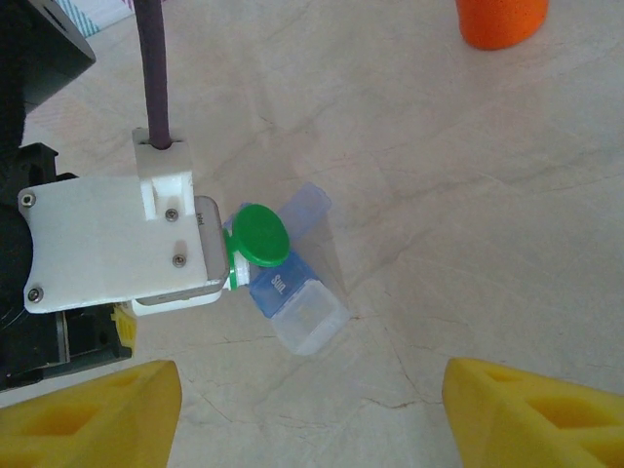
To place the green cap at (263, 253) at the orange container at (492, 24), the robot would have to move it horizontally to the right in the image.
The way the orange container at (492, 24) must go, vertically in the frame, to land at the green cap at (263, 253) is down.
